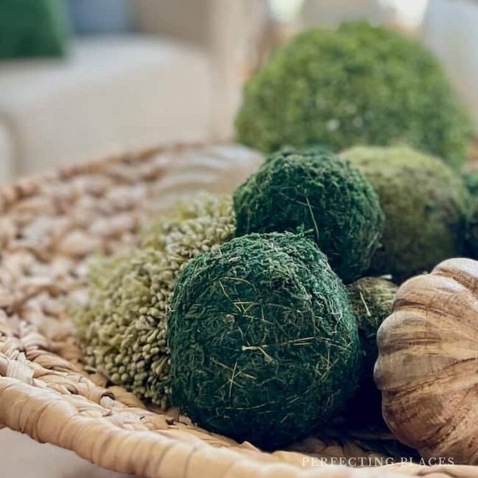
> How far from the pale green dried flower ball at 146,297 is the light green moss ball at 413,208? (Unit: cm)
A string stretched from the light green moss ball at 413,208 to the pale green dried flower ball at 146,297 would measure 15.6 centimetres.
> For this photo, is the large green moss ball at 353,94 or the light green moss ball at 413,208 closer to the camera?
For the large green moss ball at 353,94 versus the light green moss ball at 413,208, closer to the camera is the light green moss ball.
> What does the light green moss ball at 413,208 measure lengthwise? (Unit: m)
The estimated length of the light green moss ball at 413,208 is 0.069 metres.
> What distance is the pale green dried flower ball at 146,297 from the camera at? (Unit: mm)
The distance between the lens and the pale green dried flower ball at 146,297 is 591 millimetres.
